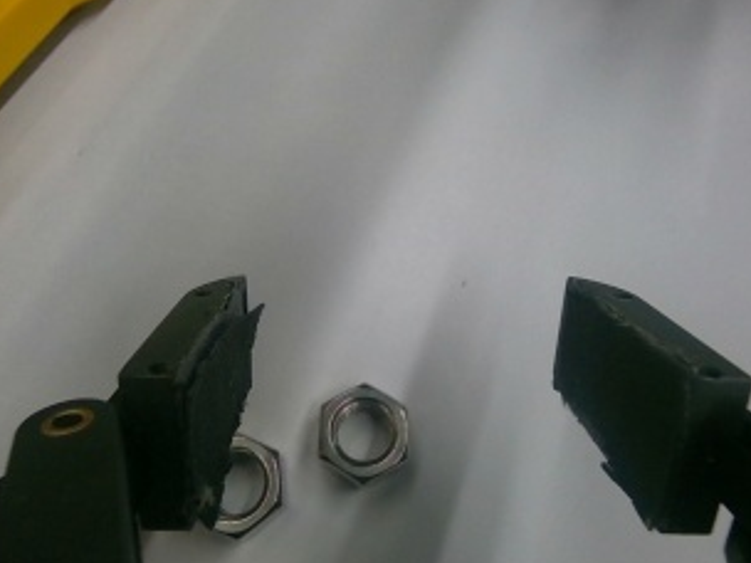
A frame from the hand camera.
the small silver hexagonal steel nut @ (364, 398) est. width (cm) = 2
